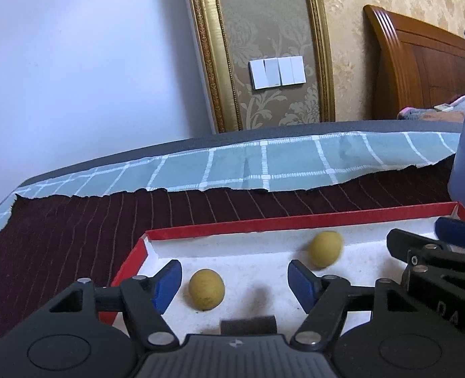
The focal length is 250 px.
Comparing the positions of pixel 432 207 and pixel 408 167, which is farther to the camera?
pixel 408 167

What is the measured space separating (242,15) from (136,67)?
356mm

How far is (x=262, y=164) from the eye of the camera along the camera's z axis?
380mm

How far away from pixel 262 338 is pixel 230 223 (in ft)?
0.51

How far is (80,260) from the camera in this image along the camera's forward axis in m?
0.25

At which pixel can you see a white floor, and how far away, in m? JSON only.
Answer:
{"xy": [255, 278], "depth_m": 0.199}

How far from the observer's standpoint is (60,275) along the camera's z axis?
23.1cm

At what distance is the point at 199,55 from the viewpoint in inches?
24.93

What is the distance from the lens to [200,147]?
1.588 feet

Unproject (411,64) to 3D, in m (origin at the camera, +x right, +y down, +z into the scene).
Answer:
(0.696, -0.503, 0.708)

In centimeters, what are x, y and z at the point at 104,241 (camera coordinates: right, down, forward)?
(-15.7, 6.2, 27.3)

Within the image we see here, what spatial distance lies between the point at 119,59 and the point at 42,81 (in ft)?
0.97

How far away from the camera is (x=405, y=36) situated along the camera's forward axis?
67.8 cm

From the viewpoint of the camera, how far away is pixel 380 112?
2.748ft

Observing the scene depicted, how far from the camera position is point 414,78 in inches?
28.48

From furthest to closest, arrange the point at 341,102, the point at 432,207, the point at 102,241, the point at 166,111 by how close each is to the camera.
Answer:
1. the point at 341,102
2. the point at 166,111
3. the point at 102,241
4. the point at 432,207

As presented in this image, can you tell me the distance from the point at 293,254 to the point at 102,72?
0.78m

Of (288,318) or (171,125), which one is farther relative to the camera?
(171,125)
